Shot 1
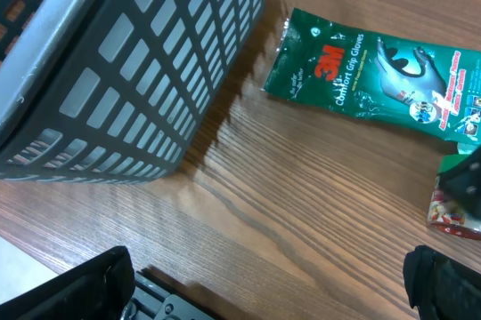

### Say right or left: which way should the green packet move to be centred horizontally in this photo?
Left

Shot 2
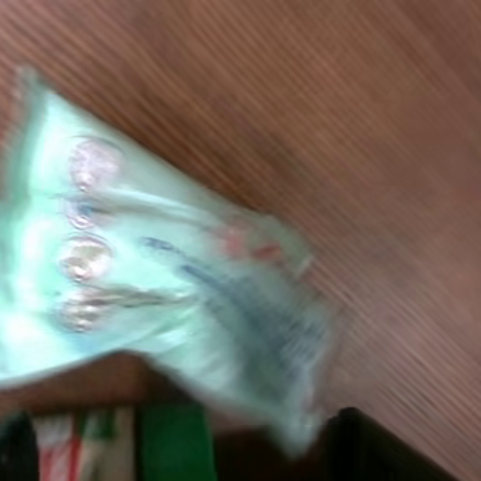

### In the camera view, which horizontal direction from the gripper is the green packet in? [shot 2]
Left

